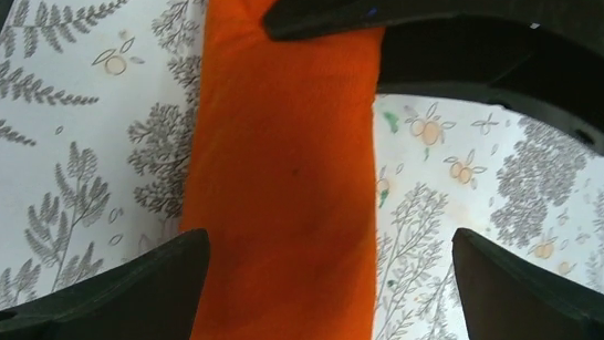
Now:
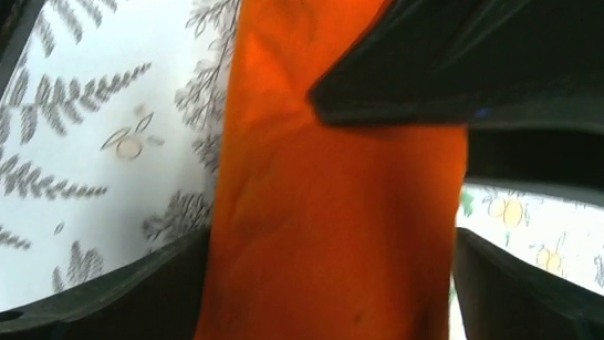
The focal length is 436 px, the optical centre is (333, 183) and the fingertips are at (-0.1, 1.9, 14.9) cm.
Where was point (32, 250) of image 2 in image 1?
[37, 147]
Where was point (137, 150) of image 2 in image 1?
[122, 67]
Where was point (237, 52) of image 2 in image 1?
out of view
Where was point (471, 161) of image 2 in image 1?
[383, 67]
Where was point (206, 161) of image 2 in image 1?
[179, 78]
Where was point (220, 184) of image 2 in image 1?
[196, 92]
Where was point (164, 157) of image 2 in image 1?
[144, 74]
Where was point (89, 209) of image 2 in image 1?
[83, 115]
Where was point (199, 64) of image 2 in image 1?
out of view
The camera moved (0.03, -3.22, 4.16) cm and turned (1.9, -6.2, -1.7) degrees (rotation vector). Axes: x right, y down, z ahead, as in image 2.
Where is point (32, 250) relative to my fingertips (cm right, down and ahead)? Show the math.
Same point in image 1: (37, 147)
Lens distortion: small
Without the rotation = (37, 147) rotated by (-1.9, 6.2, 1.7) degrees = (103, 156)
Disparity in y = 156 − 250 = -94 px
Pixels from centre = 156 − 183 = -27 px
Depth = (focal length × move down − pixels from centre × move ahead) ÷ disparity = (436 × (-3.22) − (-27) × 4.16) ÷ (-94) = (-1403.92 − (-112.32)) ÷ (-94) = -1291.6 ÷ (-94) = 13.7 cm
Right of the camera ≈ -9.6 cm
Down from the camera ≈ 2.2 cm
From the fingertips = (right, down, depth) − fingertips = (-9.6, 2.2, 13.7) − (-0.1, 1.9, 14.9) = (-9.5, 0.3, -1.2) cm
Would the fingertips close on that exact spot? no
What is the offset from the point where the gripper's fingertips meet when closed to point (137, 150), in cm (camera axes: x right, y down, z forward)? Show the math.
Same point in image 1: (122, 67)
Lens distortion: small
Without the rotation = (122, 67) rotated by (-1.9, 6.2, 1.7) degrees = (182, 82)
Disparity in y = 82 − 150 = -68 px
Pixels from centre = 82 − 183 = -101 px
Depth = (focal length × move down − pixels from centre × move ahead) ÷ disparity = (436 × (-3.22) − (-101) × 4.16) ÷ (-68) = (-1403.92 − (-420.16)) ÷ (-68) = -983.76 ÷ (-68) = 14.5 cm
Right of the camera = (x − centre x) × depth ÷ focal length = (137 − 333) × 14.5 ÷ 436 = -6.5 cm
Down from the camera = (y − centre y) × depth ÷ focal length = (150 − 183) × 14.5 ÷ 436 = -1.1 cm
From the fingertips = (right, down, depth) − fingertips = (-6.5, -1.1, 14.5) − (-0.1, 1.9, 14.9) = (-6.4, -3.0, -0.4) cm
Would the fingertips close on that exact spot? no
